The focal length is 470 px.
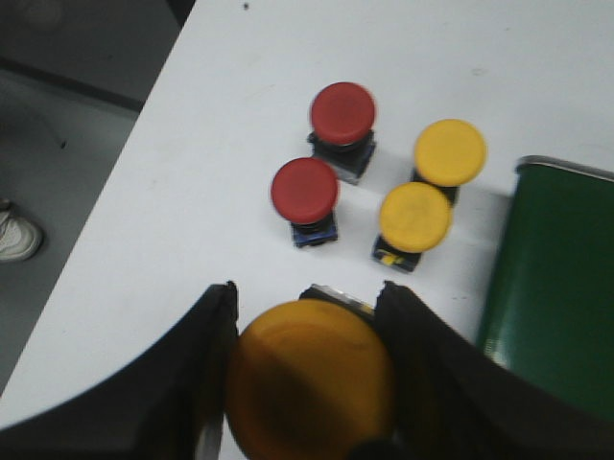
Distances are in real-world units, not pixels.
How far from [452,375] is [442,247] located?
0.245 meters

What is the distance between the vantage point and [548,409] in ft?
0.221

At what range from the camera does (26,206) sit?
1.202 metres

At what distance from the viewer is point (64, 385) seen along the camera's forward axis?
0.316 m

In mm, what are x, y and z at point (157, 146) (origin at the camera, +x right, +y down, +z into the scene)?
(-113, -47, 356)

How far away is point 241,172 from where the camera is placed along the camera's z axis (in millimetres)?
344

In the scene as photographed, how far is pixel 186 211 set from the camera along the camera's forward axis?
1.115ft

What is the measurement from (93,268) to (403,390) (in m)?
0.289

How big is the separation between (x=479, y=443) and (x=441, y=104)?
303mm

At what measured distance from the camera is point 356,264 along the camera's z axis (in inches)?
12.50

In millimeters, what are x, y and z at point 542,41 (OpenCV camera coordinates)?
(171, -122, 346)

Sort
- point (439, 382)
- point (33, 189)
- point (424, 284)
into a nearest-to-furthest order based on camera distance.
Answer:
point (439, 382)
point (424, 284)
point (33, 189)

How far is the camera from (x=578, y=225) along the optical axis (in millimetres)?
241

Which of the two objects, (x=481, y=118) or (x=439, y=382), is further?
(x=481, y=118)

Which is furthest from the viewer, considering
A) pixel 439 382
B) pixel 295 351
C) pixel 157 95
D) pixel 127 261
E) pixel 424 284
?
pixel 157 95

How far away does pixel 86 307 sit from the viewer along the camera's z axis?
12.94 inches

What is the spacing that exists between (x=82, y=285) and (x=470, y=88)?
31.0cm

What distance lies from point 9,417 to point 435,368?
33.5 centimetres

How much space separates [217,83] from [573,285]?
27.5 cm

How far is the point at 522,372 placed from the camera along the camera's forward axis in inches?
8.87

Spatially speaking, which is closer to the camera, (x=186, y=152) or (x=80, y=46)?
(x=186, y=152)

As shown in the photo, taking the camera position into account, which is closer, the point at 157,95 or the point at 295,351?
the point at 295,351

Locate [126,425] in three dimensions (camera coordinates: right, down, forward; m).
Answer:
(-0.024, 0.028, 0.061)
